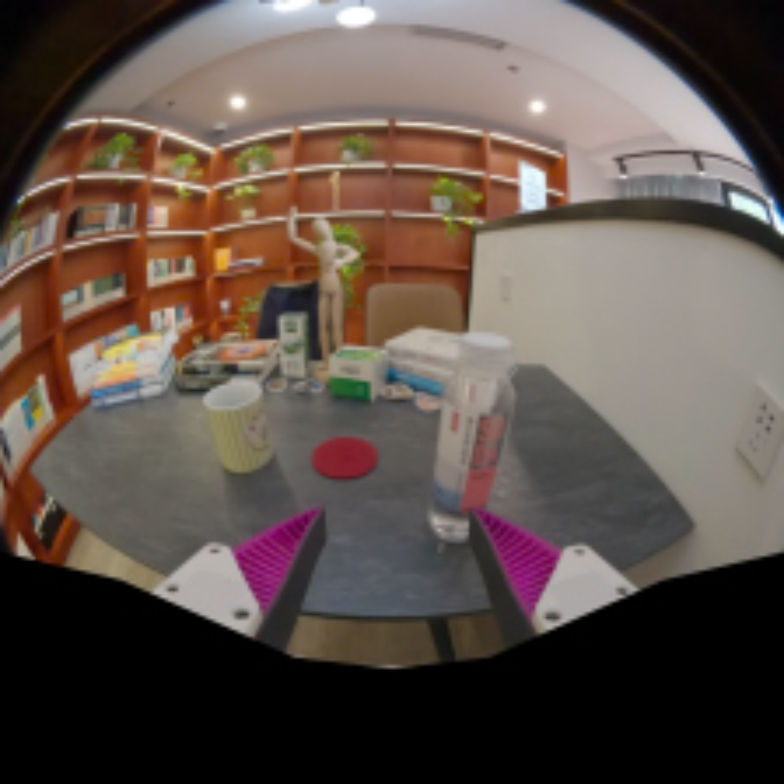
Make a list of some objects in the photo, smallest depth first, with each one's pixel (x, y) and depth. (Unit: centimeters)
1. clear plastic bottle: [477, 411]; 20.6 cm
2. yellow striped cup: [257, 442]; 34.4 cm
3. red round coaster: [341, 456]; 38.8 cm
4. wooden mannequin figure: [330, 253]; 51.5 cm
5. green white box: [355, 372]; 51.8 cm
6. green white box: [292, 327]; 57.7 cm
7. brown chair: [393, 309]; 114.1 cm
8. green potted plant: [253, 159]; 175.1 cm
9. green potted plant: [355, 148]; 181.6 cm
10. green potted plant: [246, 194]; 192.4 cm
11. green potted plant: [449, 197]; 197.7 cm
12. green potted plant: [341, 232]; 210.4 cm
13. book: [222, 257]; 214.6 cm
14. green potted plant: [246, 309]; 240.6 cm

